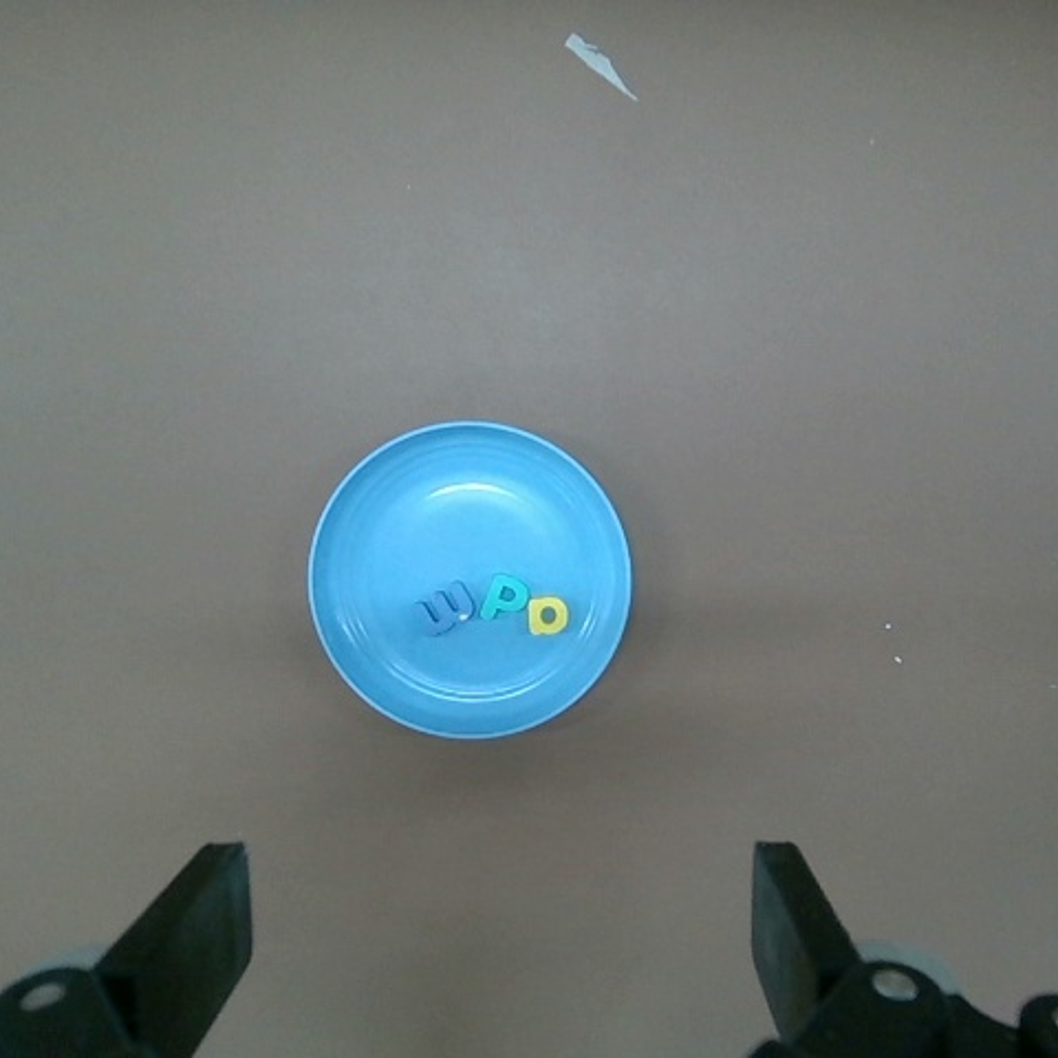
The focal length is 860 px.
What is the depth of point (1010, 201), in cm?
52.7
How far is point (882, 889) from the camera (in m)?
0.583
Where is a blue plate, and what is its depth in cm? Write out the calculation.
Location: (470, 552)
Endpoints: (309, 580), (631, 580)
Size in pixels = 631 - 309 = 322 px
Physical size ≈ 19.8 cm
Depth = focal length × physical size / size in pixels = 860 × 19.8 / 322 = 52.9 cm
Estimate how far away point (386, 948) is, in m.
0.578
